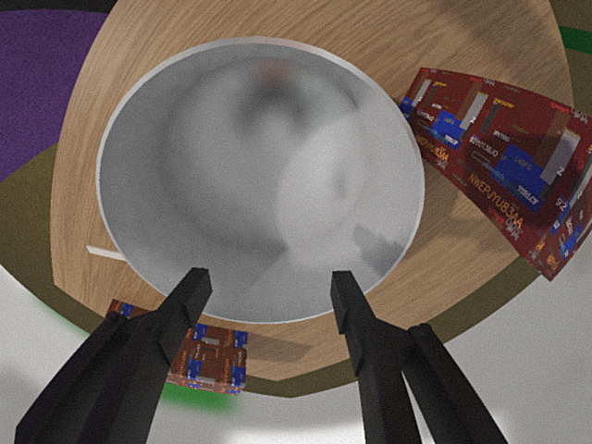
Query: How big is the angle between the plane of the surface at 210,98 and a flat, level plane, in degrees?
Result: 0
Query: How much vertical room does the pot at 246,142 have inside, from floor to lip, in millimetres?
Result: 81
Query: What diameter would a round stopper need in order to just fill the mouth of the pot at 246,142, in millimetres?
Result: 173
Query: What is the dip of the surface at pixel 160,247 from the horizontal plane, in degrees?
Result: 90
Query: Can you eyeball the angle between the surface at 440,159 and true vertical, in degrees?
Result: 0
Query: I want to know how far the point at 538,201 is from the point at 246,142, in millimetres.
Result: 176
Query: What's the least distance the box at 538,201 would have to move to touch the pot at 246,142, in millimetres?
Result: 15
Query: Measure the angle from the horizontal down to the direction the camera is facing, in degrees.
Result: 52
